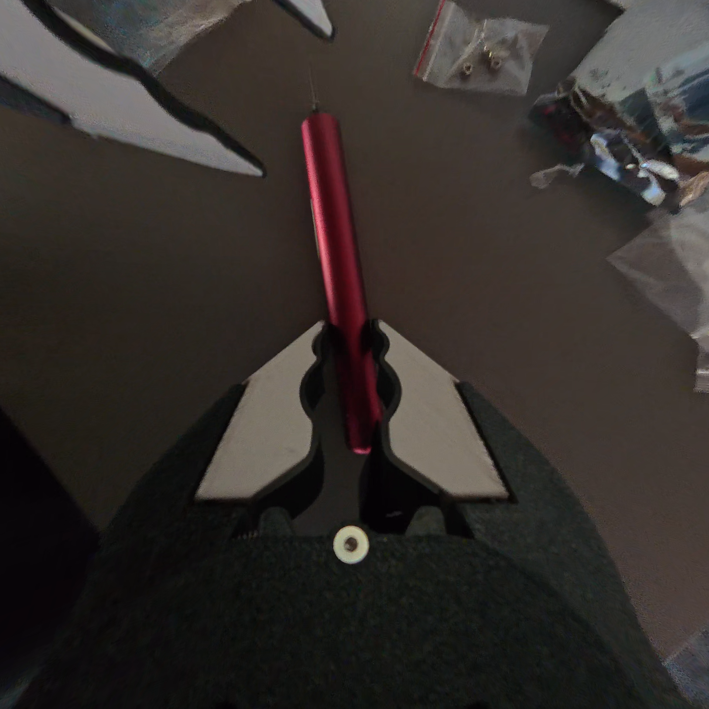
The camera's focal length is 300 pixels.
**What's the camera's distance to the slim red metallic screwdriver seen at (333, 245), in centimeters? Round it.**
14 centimeters.

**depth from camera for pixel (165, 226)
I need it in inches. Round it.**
6 inches.

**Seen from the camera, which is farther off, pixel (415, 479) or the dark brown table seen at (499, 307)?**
The dark brown table seen at (499, 307).

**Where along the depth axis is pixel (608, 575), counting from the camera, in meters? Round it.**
0.05 meters.

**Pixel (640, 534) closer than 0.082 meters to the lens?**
Nope.

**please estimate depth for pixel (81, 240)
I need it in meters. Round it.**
0.16 meters.

